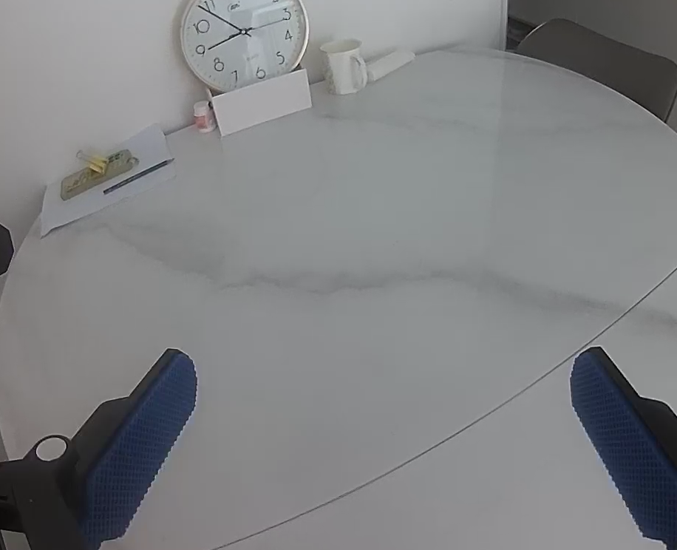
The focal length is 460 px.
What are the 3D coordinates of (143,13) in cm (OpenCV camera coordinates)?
(-37.6, -46.7, 68.4)

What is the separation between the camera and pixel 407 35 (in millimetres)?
959

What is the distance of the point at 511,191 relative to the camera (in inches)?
24.13

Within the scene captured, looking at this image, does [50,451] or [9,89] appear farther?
[9,89]

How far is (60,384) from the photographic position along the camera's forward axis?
479 millimetres

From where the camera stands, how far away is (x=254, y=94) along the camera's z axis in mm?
782

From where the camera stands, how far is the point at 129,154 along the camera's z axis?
2.643ft

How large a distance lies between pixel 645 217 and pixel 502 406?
371 mm

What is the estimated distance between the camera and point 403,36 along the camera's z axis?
0.958 metres

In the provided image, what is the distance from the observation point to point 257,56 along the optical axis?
78.9 cm

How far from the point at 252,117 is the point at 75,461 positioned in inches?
32.27

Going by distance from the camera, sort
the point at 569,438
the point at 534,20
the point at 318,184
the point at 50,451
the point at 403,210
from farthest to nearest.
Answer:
the point at 534,20 → the point at 318,184 → the point at 403,210 → the point at 569,438 → the point at 50,451

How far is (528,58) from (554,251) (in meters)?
0.677

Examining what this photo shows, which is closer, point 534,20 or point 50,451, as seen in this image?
point 50,451

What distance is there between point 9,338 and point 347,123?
0.677m

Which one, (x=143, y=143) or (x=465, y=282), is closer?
(x=465, y=282)

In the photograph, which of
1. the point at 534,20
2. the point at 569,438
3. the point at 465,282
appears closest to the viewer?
the point at 569,438

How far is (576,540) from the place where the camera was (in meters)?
0.302

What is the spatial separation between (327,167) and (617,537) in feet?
2.074

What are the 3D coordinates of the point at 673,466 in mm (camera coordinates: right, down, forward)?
(60, 38, 62)

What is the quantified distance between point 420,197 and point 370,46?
0.520 metres

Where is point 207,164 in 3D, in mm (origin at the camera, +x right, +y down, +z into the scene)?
(-233, -188, 758)

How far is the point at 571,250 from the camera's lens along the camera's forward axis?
51.9 centimetres
